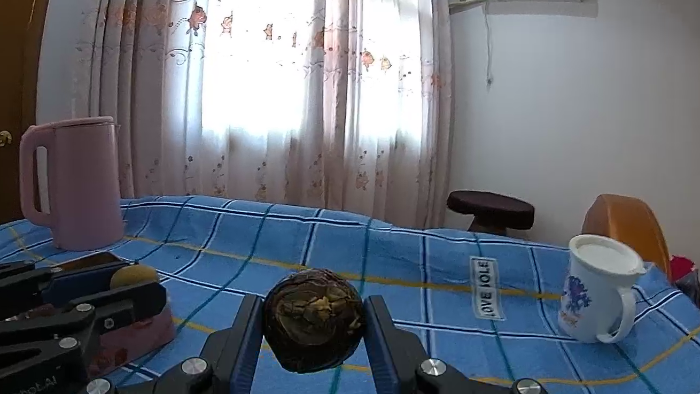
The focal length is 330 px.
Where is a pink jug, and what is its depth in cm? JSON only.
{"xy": [85, 218], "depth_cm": 44.1}
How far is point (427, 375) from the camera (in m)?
0.07
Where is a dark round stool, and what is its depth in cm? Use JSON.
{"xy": [495, 214], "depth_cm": 175.3}
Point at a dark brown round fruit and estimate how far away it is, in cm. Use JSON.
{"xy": [313, 319], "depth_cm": 10.6}
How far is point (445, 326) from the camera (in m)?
0.30
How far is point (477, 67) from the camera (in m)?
2.12
